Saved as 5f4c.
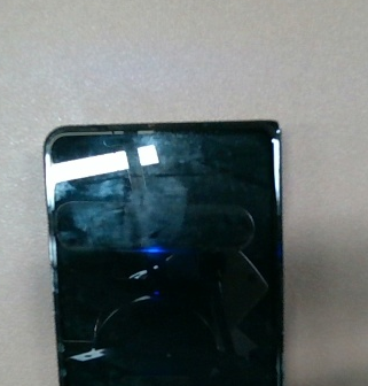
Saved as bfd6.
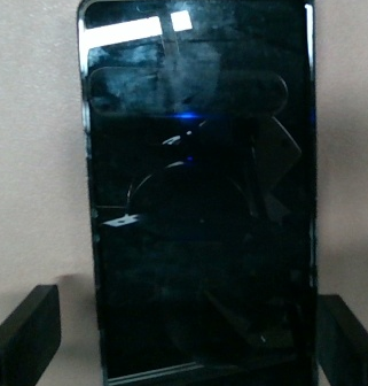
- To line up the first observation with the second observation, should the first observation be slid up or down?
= up
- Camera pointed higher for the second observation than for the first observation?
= no
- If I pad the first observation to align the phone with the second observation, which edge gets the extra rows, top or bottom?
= bottom
